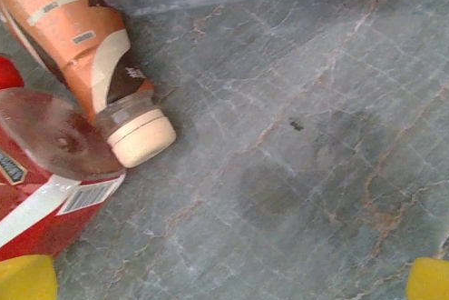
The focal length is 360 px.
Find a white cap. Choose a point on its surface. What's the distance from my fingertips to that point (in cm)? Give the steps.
Where the fingertips would meet: pixel (231, 273), depth ~ 9.3 cm
White cap: pixel (147, 134), depth ~ 17.4 cm
Ahead = object depth - fingertip depth = 17.4 - 9.3 = 8.1 cm
Right of the fingertips ~ -4.1 cm
Down from the fingertips ~ -3.8 cm
Straight-line distance = sqrt(ahead**2 + right**2 + down**2) = sqrt(8.1**2 + (-4.1)**2 + (-3.8)**2) = 9.8 cm
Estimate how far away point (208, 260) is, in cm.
19.4
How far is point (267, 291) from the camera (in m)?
0.184
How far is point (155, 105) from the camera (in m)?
0.184
